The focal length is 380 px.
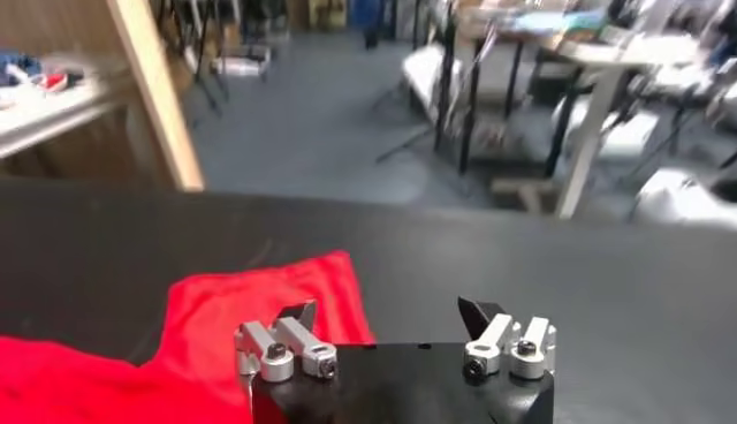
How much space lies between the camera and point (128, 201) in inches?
17.00

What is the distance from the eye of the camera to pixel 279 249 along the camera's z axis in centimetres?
35.9

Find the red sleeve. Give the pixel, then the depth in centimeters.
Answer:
(259,294), 30.8 centimeters

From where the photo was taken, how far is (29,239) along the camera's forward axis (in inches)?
14.63

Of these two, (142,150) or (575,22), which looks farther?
(575,22)

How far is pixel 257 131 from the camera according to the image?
8.938 feet

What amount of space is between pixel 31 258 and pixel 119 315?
0.448ft

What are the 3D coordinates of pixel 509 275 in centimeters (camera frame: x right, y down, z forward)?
(11.8, 5.1, 32.7)

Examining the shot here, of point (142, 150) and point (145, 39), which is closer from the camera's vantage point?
point (145, 39)

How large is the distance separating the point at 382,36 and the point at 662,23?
16.944 ft

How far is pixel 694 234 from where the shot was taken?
0.376m

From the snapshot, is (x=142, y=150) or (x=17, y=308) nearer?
(x=17, y=308)

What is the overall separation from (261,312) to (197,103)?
3458 millimetres

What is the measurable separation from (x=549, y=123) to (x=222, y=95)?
276.7 cm

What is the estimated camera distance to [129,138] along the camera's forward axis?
102.8 cm

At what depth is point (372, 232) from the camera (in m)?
0.381

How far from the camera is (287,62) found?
453.1cm

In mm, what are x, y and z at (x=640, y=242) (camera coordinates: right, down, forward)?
(260, 25, 366)
